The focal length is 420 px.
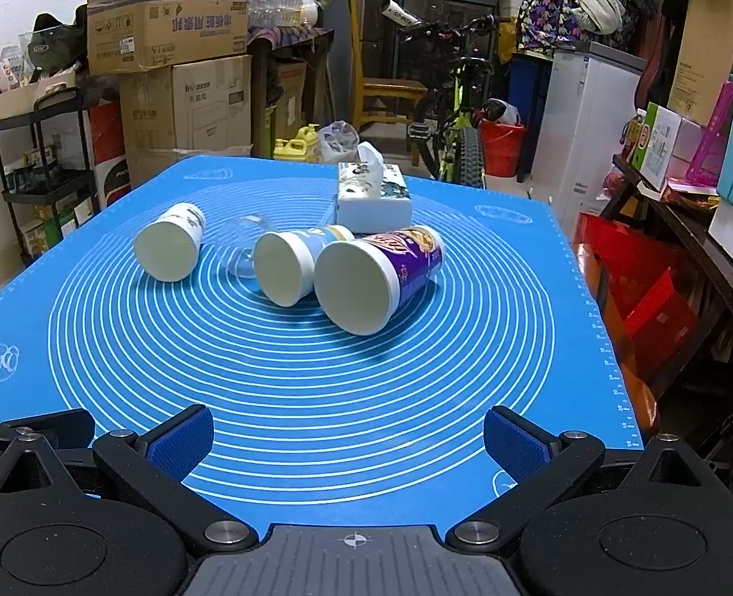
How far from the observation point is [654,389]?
680mm

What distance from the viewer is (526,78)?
6.394 feet

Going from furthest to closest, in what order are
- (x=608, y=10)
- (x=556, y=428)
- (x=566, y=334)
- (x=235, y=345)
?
(x=608, y=10) → (x=566, y=334) → (x=235, y=345) → (x=556, y=428)

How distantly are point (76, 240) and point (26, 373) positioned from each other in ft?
0.830

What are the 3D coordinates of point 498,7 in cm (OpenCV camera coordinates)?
(97.6, -211.7, 244.9)

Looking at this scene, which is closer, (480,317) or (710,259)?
(480,317)

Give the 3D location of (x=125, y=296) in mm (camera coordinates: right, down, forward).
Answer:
(-246, -3, 386)

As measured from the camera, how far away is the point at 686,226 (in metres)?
0.701

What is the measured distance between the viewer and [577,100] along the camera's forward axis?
130.4cm

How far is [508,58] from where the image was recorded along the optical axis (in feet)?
6.958

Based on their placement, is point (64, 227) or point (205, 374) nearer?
point (205, 374)

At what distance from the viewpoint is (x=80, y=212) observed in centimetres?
110.6

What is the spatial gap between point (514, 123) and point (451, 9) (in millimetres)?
1289

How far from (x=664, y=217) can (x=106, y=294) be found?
107.6cm

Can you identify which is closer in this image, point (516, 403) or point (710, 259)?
point (516, 403)

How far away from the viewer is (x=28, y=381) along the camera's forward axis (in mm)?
276

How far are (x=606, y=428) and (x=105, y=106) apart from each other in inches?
56.04

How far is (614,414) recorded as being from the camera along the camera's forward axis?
30.7 cm

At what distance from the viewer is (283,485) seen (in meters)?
0.244

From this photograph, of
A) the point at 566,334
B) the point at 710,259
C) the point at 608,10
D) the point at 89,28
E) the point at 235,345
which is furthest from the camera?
the point at 608,10

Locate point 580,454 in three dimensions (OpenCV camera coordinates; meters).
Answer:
(0.047, 0.033, 0.080)

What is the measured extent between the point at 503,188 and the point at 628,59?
999mm

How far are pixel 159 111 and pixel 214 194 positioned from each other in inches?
26.50
